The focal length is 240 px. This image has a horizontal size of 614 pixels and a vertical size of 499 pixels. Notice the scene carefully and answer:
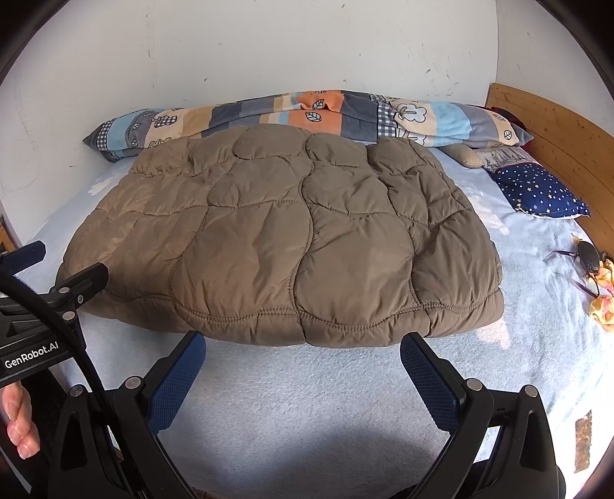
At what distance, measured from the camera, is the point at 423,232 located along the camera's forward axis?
206 millimetres

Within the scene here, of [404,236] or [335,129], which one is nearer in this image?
[404,236]

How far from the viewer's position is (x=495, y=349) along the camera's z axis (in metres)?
0.174

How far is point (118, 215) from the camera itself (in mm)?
224

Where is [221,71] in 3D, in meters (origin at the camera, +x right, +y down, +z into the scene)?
(-0.413, -0.974, 0.850)

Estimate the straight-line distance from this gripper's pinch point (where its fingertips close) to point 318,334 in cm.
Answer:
3.5

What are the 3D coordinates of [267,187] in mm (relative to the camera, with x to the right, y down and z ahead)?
(-32, -69, 207)

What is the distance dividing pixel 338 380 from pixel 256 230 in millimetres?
141

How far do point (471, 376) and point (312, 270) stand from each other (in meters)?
0.185

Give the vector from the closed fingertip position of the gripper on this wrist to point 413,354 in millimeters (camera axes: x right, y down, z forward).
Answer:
(46, 2, -43)

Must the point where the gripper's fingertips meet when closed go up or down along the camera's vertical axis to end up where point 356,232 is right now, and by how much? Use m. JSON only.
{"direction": "up", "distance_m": 0.061}

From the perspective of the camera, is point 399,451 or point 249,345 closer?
point 399,451

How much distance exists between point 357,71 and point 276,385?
4.095 feet

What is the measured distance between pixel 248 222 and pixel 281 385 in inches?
5.45

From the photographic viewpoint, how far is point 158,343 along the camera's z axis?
201mm

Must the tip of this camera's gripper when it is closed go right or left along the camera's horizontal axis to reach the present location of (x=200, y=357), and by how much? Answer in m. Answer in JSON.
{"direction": "left", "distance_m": 0.047}

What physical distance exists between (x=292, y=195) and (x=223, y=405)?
192 mm

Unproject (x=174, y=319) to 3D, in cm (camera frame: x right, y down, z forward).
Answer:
(-10.2, 4.5, 16.3)

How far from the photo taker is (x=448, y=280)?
0.160m

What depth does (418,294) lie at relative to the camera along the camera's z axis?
6.46 inches

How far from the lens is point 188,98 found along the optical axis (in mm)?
944

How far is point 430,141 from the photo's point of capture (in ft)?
2.028

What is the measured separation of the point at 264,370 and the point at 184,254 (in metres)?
0.119

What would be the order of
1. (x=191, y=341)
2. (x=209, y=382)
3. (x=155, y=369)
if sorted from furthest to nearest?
(x=209, y=382) > (x=191, y=341) > (x=155, y=369)

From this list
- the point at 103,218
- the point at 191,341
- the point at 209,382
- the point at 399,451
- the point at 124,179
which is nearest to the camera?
the point at 191,341

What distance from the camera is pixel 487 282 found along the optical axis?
0.510 ft

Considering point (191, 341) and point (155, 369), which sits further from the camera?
point (191, 341)
